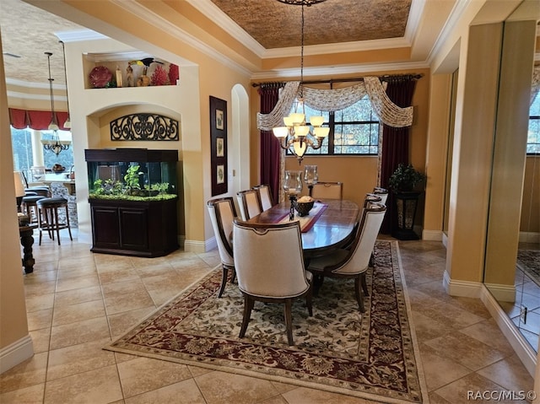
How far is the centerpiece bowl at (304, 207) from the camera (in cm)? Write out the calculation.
Endpoints: (304, 195), (304, 216)
Real size: about 22.8 cm
Size in pixels = 216 - 195 = 21 px
Focal length: about 340 px
Distance from the camera = focal length * real size / size in pixels = 340 * 22.8 / 21 = 369.1 cm
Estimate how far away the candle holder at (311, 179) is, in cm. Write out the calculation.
Endpoints: (311, 165), (311, 196)
Real size: about 37.2 cm
Size in pixels = 196 - 165 = 31 px
Distance from the camera = focal length * real size / size in pixels = 340 * 37.2 / 31 = 408.0 cm
